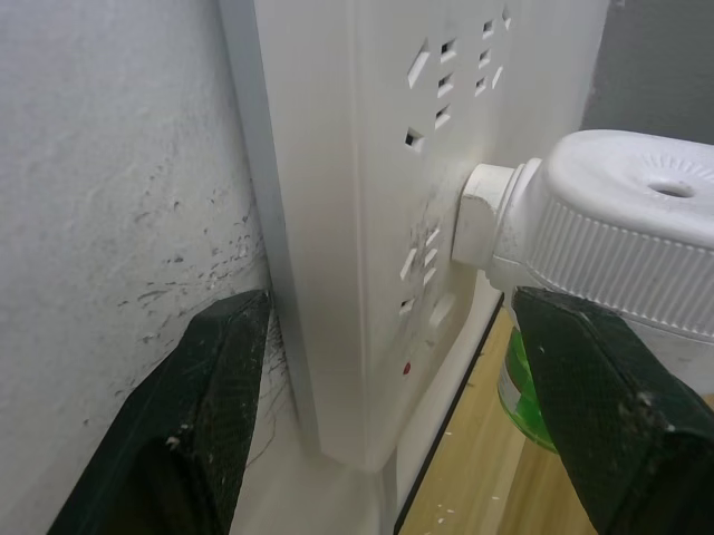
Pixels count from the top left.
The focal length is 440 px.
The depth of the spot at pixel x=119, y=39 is 0.062 m.
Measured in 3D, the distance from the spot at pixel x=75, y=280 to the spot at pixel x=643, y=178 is 0.113 m.
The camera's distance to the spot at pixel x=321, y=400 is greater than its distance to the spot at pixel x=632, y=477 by 0.057 m.
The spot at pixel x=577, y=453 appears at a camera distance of 0.073 m.
